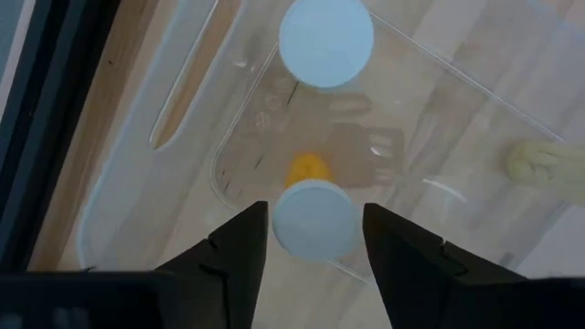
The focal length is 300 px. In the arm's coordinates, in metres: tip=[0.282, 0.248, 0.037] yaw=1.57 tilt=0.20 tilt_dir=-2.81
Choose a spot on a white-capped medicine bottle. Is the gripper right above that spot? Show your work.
White-capped medicine bottle: at (315, 219)
Spot straight below the gripper: (322, 218)
Gap right in the image ≈ -0.002 m
Gap up in the image ≈ 0.006 m
Image right, in the arm's axes = (cos(yaw), sin(yaw)) = (cos(1.57), sin(1.57)) = (0.001, 1.000)
Image up, in the arm's axes = (-sin(yaw), cos(yaw)) = (-1.000, 0.001)
Move = gap right · image right + gap up · image up = -0.002 · (0.001, 1.000) + 0.006 · (-1.000, 0.001) = (-0.006, -0.002) m
New position = tip + move = (0.282, 0.248) + (-0.006, -0.002) = (0.276, 0.246) m
Distance to move = √((-0.006)² + (-0.002)²) = 0.006 m
Lined up (within 0.02 m)? 0.006 < 0.02, so yes
